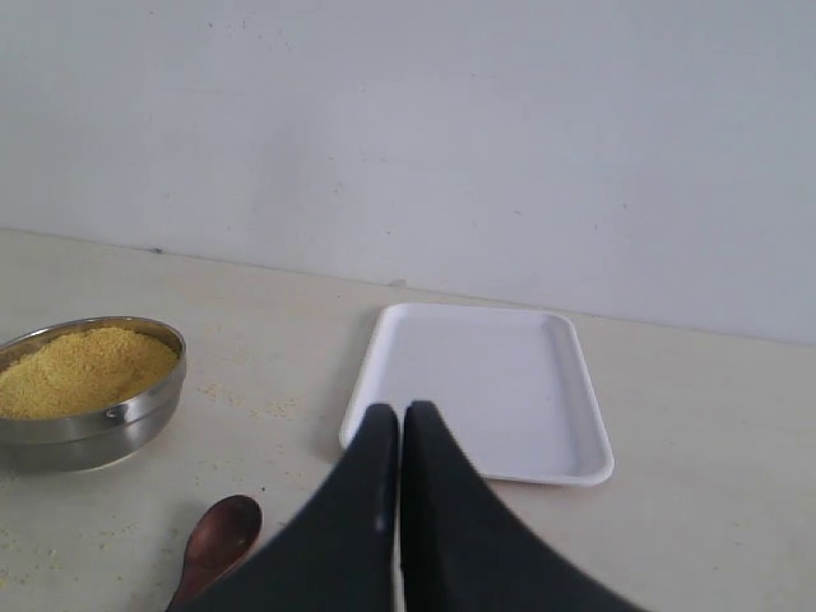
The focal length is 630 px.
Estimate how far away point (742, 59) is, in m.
0.547
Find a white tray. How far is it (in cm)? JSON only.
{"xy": [502, 370], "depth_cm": 57.1}
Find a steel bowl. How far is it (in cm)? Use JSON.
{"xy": [86, 440], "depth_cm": 39.8}
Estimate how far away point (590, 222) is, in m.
0.645
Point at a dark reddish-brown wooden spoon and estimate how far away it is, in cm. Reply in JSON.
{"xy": [225, 534], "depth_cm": 37.6}
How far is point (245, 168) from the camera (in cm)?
73.0
